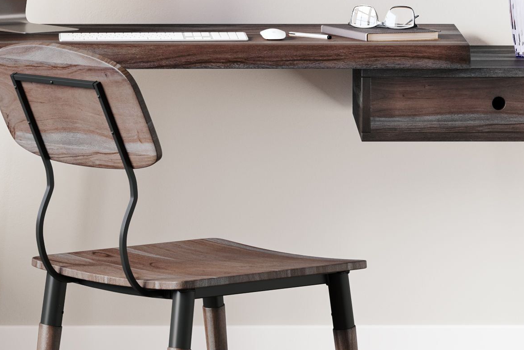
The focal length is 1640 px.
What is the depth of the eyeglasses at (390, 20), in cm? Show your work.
Endpoints: (350, 16), (417, 16)
Actual size ≈ 14.9 cm
Apparent size = 417 − 350 = 67 px
Distance from the camera = focal length × actual size / apparent size = 1640 × 14.9 / 67 = 364.7 cm
